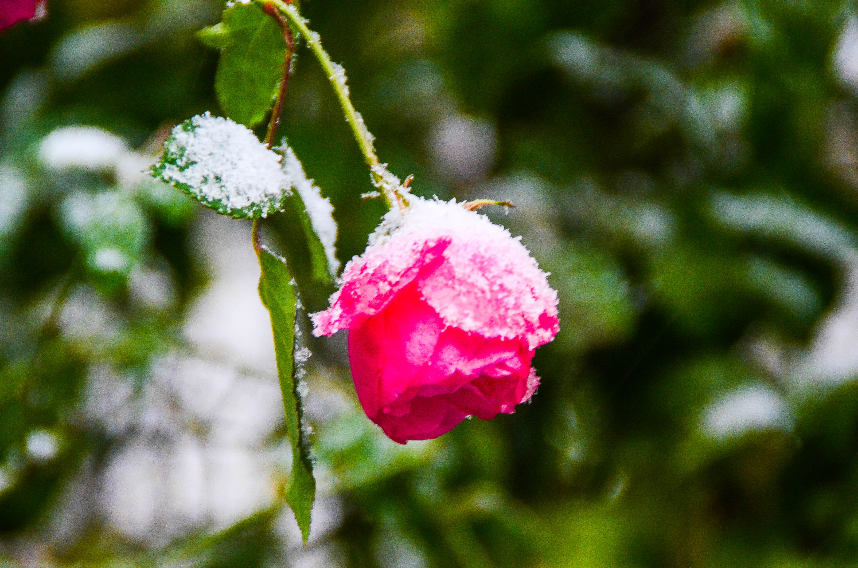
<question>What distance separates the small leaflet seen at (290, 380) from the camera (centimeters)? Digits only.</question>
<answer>22.1</answer>
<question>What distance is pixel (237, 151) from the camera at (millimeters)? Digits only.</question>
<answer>230</answer>
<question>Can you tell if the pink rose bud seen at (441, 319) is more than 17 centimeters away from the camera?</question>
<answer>Yes</answer>
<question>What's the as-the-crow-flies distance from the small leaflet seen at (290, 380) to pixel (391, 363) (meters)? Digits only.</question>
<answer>0.023</answer>
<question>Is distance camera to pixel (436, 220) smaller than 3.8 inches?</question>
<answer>No</answer>
